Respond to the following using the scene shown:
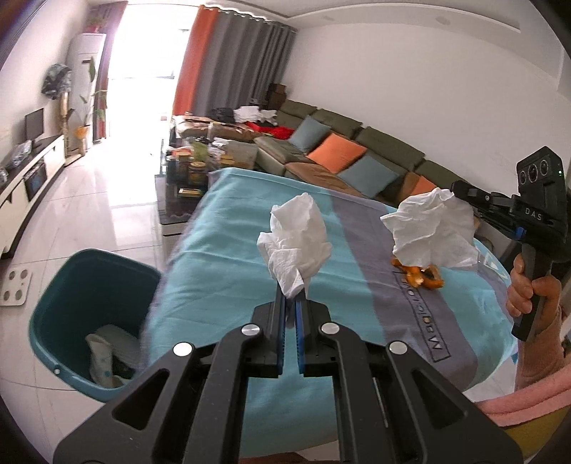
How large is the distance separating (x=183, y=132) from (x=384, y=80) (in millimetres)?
2067

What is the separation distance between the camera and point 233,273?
216mm

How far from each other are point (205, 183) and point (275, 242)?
961 millimetres

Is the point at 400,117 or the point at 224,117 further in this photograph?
the point at 224,117

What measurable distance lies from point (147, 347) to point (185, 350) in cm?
10.7

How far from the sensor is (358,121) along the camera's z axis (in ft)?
6.418

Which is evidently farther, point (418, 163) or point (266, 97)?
point (266, 97)

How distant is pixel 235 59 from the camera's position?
250.6cm

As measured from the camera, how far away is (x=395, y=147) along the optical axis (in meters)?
1.630

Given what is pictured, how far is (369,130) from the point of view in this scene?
1.838 meters

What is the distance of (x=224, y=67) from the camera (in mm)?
2523

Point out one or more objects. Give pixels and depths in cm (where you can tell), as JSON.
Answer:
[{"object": "crumpled white tissue", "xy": [296, 246], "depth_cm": 13.8}, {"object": "teal trash bin", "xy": [86, 282]}, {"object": "white scale", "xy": [16, 287]}, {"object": "coffee table", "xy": [181, 207], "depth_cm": 84.0}, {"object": "orange peel", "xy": [421, 277], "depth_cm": 28.8}]

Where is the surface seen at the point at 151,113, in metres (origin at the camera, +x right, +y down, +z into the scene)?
(-2.131, -1.769, 2.497)

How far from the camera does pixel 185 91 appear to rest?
2.457 metres

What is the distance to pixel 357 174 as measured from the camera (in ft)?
5.476

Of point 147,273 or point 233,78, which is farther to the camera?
point 233,78

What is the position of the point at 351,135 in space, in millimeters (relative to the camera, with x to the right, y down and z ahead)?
(595, -915, 1949)

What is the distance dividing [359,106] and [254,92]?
1.844m
